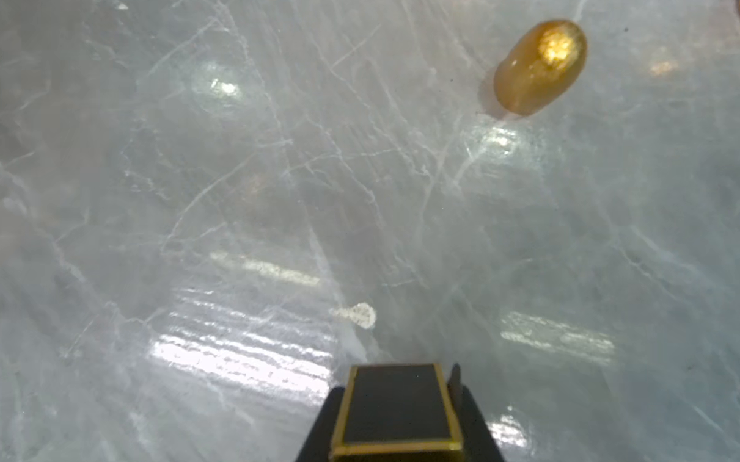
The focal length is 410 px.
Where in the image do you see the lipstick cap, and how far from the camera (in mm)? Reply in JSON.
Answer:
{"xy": [393, 402], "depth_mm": 91}

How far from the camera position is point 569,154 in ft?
0.419

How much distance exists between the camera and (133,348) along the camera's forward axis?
0.151 meters

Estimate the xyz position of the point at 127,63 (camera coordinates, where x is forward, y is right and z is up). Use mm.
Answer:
(143, -84, 55)

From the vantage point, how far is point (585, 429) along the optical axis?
0.442 ft

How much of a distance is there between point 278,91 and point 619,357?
0.451ft

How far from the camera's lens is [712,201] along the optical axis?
0.124 meters

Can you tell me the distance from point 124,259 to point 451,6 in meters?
0.136

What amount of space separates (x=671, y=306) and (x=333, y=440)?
0.114 m

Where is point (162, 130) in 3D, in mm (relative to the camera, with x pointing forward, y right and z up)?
(143, -71, 33)

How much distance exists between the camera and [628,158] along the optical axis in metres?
0.126

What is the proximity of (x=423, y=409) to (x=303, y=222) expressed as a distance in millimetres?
72

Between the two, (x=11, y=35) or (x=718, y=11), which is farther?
(x=11, y=35)

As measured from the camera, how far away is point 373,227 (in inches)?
5.42

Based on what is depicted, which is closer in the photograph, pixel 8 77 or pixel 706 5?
pixel 706 5

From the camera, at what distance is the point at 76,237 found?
0.150 metres

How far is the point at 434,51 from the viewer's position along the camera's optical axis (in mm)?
130
